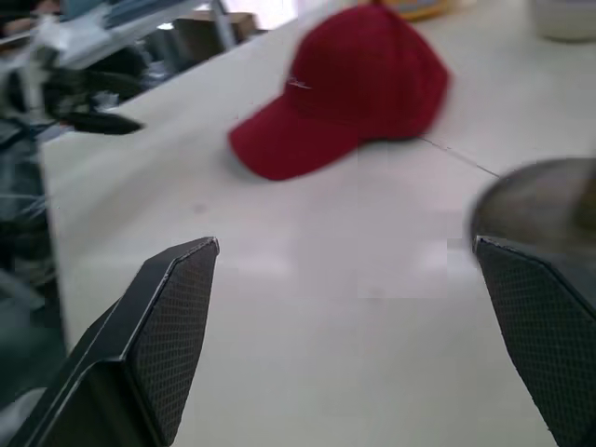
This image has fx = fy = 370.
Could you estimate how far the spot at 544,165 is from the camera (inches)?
That's 12.4 in.

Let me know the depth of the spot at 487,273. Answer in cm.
About 9.7 cm.

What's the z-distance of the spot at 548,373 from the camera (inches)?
2.8 in from the camera.

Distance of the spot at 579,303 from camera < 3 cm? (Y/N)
N

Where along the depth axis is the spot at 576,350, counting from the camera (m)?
About 0.064 m from the camera.

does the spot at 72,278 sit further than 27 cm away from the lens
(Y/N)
Y

